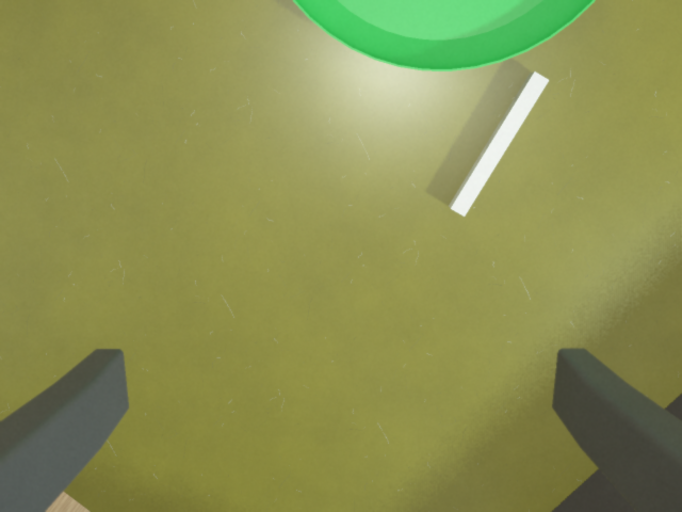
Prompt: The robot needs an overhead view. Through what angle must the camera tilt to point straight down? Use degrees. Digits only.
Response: 13

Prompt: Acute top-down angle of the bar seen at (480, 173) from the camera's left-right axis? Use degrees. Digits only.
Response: 61

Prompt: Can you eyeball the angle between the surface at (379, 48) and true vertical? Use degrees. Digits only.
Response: 49

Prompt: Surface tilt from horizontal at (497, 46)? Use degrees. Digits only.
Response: 39

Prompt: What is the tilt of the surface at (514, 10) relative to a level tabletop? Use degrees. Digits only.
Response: 0

